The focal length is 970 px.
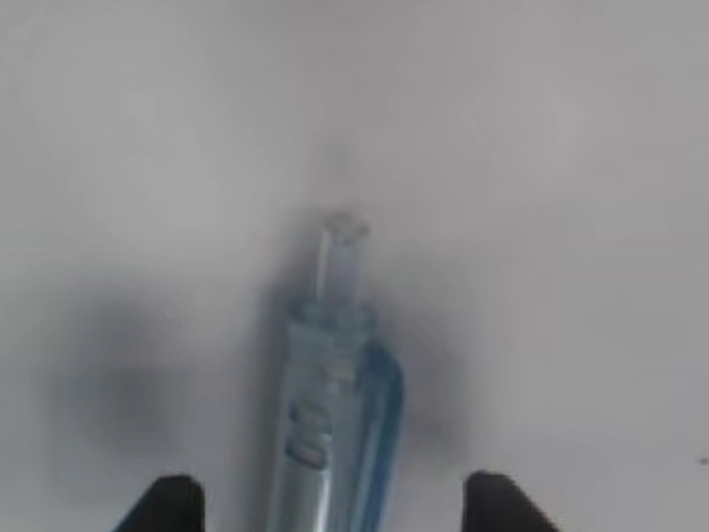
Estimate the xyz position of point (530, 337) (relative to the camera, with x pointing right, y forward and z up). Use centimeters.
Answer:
(2.2, 12.5, -0.9)

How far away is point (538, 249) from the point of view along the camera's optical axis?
0.120 m

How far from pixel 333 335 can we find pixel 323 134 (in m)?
0.024

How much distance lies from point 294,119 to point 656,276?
0.160 ft

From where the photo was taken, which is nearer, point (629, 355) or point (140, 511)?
point (140, 511)

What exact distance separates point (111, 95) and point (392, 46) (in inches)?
1.31

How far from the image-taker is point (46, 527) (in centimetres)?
13.3

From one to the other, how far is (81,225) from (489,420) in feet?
0.191

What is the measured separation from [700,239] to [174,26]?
6.8 cm

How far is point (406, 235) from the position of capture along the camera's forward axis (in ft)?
0.392

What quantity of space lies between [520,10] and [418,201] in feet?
0.081

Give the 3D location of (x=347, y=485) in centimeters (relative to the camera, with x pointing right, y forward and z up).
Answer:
(-0.1, 12.5, -2.8)

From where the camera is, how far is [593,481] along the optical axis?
0.434ft

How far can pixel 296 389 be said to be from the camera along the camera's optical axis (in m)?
0.121

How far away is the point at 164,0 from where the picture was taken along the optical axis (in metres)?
0.110

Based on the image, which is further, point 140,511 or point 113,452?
point 113,452

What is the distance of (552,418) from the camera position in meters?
0.129

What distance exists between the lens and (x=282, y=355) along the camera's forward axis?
0.125 m

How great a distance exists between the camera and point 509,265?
0.397 ft

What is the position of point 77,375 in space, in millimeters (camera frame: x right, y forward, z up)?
(-36, 125, -14)
